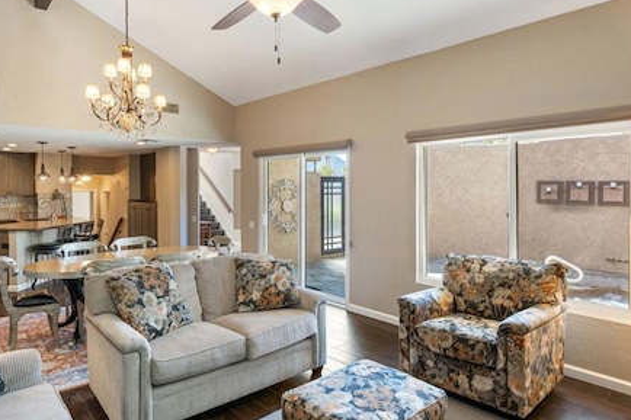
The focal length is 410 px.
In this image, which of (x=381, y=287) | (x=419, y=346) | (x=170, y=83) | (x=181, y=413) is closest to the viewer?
(x=181, y=413)

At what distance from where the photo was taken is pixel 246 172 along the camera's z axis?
6.70m

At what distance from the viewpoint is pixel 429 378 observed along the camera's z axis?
3197 millimetres

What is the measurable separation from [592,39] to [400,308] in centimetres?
259

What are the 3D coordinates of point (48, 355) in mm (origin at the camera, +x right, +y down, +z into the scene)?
(-2470, 1343, 3603)

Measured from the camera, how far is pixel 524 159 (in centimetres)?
402

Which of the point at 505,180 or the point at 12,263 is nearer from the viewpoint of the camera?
the point at 12,263

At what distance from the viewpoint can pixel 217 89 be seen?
21.0ft

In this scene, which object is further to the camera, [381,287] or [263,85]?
[263,85]

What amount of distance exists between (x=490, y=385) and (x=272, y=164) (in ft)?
14.3

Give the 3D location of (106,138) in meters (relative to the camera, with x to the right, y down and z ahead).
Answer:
(-3.07, -1.05, 5.78)

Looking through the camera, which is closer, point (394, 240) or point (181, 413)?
point (181, 413)

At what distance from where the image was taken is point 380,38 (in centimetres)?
443

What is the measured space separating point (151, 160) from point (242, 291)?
5529 millimetres

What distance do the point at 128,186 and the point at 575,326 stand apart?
314 inches

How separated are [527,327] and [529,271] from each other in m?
0.72

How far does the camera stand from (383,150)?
4.90 m

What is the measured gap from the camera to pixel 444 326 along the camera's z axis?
3154mm

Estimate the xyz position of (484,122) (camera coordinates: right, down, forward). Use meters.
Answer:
(1.57, -0.82, 4.09)

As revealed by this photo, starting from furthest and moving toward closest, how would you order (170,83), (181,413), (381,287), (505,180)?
(170,83) > (381,287) > (505,180) > (181,413)

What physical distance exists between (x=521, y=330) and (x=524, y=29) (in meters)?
2.63

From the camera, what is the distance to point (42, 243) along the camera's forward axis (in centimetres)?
637

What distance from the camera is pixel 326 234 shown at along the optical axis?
594 centimetres
